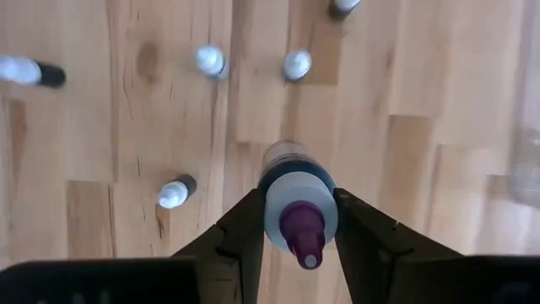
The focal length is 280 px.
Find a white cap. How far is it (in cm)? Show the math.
Pixel: (173, 194)
Opposite edges: (161, 206), (183, 184)
Size in pixels = sqrt((183 - 161)**2 + (206 - 184)**2) = 31 px
True size ~ 2.1 cm
Distance from the camera = focal length * true size / size in pixels = 280 * 2.1 / 31 = 19.0 cm
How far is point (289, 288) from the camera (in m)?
0.243
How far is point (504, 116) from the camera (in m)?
0.227
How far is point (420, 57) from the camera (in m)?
0.221
